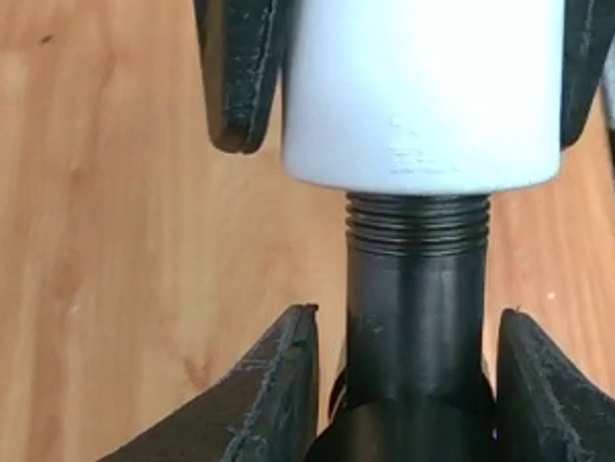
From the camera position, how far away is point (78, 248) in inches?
16.34

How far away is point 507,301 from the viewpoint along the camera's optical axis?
1.339 ft

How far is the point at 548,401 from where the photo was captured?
9.9cm

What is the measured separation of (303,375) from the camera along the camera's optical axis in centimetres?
11.7

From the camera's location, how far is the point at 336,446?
0.089m

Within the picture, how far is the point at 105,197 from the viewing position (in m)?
0.424

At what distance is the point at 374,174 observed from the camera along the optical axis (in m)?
0.104

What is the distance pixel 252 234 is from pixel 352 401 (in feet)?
1.046

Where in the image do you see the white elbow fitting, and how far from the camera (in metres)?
[423, 64], 0.101 metres

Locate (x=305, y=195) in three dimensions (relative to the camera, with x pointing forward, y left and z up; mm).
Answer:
(426, 0, 17)

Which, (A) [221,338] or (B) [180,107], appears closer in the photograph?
(A) [221,338]

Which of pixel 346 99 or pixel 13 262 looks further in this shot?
pixel 13 262

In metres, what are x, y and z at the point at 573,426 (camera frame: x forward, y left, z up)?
(0.089, -0.028, -0.020)

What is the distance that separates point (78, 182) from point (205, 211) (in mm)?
60

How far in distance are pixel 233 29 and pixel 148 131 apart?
13.24 inches

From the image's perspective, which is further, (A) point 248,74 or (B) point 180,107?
(B) point 180,107

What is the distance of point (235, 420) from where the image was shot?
91mm

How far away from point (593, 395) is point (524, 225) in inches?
12.97
